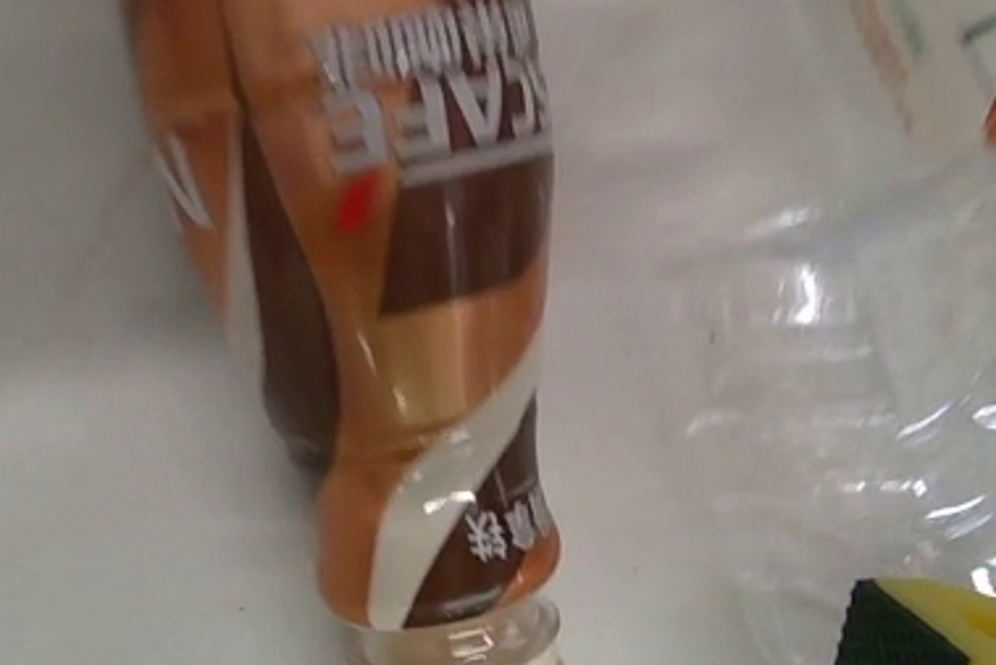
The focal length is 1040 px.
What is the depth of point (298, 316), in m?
0.136
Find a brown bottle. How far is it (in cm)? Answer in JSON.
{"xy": [382, 224], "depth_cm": 12.9}
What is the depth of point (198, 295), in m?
0.175
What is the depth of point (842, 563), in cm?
19.4
